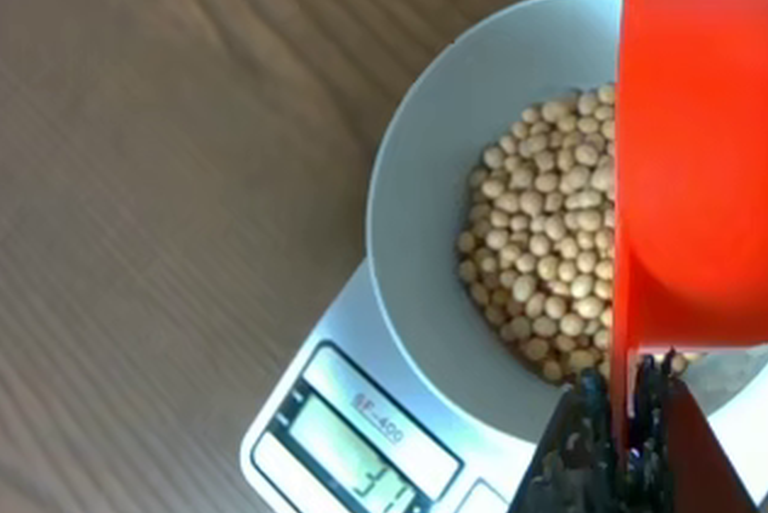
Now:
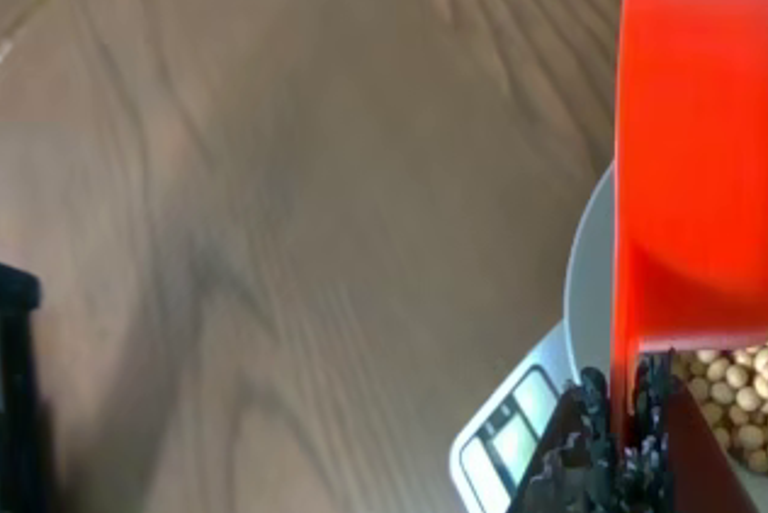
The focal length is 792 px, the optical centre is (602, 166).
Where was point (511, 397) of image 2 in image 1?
[301, 380]
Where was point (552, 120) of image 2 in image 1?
[282, 71]
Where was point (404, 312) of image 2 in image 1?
[137, 315]
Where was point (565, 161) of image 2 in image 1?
[307, 115]
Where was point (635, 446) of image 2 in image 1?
on the gripper
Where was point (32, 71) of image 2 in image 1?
out of view
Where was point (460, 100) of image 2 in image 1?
[157, 60]
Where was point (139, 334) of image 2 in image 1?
out of view
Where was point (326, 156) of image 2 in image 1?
out of view
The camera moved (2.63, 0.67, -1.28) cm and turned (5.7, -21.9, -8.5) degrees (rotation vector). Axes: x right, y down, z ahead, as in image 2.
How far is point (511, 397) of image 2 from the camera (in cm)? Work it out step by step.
Same point in image 1: (301, 380)
Lens distortion: small
With the camera's turn undone = (301, 380) rotated by (-5.7, 21.9, 8.5) degrees = (580, 425)
Disparity in x = 580 - 511 = 69 px
Pixels from centre = 580 - 602 = -22 px
Depth = (focal length × move right - pixels from centre × move ahead) / disparity = (792 × 2.63 - (-22) × (-1.28)) / 69 = (2082.96 - 28.16) / 69 = 2054.8 / 69 = 29.8 cm
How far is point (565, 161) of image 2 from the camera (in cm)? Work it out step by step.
Same point in image 1: (307, 115)
Lens distortion: small
With the camera's turn undone = (307, 115) rotated by (-5.7, 21.9, 8.5) degrees = (626, 177)
Disparity in x = 626 - 565 = 61 px
Pixels from centre = 626 - 602 = 24 px
Depth = (focal length × move right - pixels from centre × move ahead) / disparity = (792 × 2.63 - 24 × (-1.28)) / 61 = (2082.96 - (-30.72)) / 61 = 2113.68 / 61 = 34.7 cm
